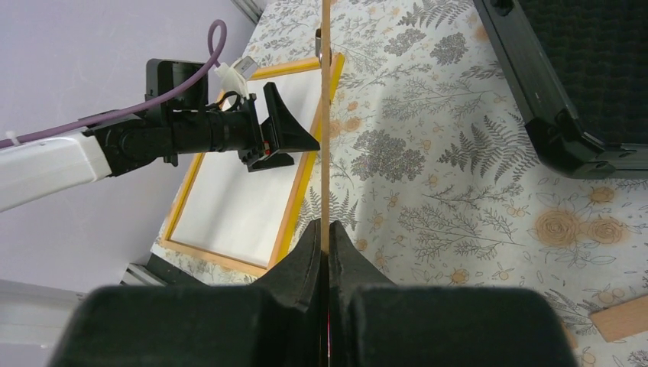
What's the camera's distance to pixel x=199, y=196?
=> about 721mm
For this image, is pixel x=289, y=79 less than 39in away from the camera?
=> yep
